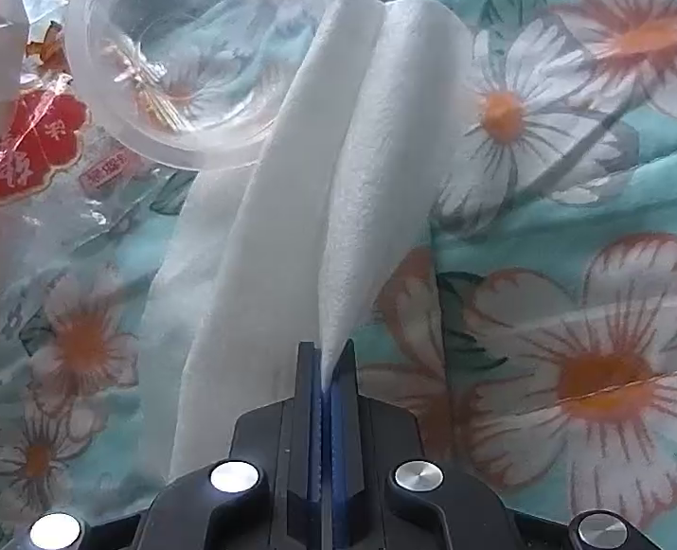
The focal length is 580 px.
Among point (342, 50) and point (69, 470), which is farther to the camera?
point (69, 470)

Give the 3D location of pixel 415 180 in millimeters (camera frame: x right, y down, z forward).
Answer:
(17, -21, 125)

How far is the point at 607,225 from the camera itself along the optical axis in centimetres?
12.8

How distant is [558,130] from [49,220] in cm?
21.8

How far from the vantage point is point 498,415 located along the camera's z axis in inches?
4.96

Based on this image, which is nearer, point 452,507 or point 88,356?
point 452,507

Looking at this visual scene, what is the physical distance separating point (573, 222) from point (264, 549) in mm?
102

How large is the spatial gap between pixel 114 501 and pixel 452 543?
0.14 meters

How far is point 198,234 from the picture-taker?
6.60 inches

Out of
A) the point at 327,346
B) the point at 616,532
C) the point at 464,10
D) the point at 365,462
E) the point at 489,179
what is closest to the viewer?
the point at 616,532

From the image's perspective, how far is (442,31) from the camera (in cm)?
13.0

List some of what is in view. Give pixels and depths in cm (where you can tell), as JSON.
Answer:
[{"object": "white paper towel", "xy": [365, 167], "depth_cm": 12.3}, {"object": "clear plastic bowl", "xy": [204, 44]}]

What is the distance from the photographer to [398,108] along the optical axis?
0.12 meters

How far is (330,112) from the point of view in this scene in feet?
0.43

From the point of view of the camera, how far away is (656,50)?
0.439 ft

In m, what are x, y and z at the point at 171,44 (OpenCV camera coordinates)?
(-0.076, -0.103, 0.241)

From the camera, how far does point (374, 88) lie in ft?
0.42

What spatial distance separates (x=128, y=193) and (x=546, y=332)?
16.2cm
